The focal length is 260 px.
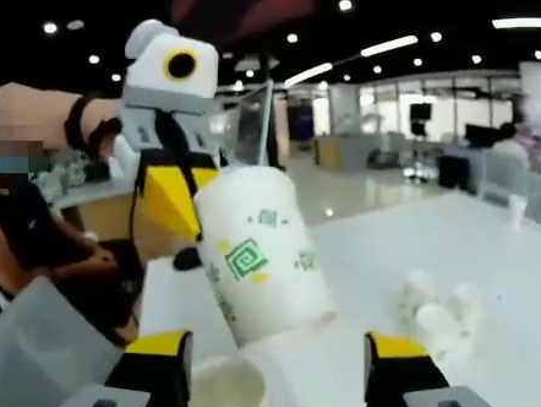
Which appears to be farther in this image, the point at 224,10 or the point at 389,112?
the point at 389,112

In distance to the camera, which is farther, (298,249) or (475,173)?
(475,173)

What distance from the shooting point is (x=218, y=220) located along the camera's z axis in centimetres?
12.6

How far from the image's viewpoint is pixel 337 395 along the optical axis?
230 millimetres

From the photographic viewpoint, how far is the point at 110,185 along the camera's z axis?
2.087 m

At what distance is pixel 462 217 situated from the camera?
690 mm

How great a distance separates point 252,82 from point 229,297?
5957 millimetres

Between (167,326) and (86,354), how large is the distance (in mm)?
148

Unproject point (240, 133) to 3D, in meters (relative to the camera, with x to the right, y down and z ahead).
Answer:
(-0.098, -0.231, 0.828)

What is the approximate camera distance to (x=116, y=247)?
97.5 centimetres

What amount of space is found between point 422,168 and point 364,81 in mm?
2282

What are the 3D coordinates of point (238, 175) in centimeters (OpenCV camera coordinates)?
(-1.6, -1.4, 13.0)

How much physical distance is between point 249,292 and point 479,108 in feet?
18.058

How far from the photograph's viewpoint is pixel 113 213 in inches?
67.81

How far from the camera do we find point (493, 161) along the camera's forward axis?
1414 millimetres

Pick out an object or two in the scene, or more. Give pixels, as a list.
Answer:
- seated person (42,247)
- lone cup (515,207)

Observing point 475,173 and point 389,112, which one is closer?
point 475,173

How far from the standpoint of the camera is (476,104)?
3508 mm
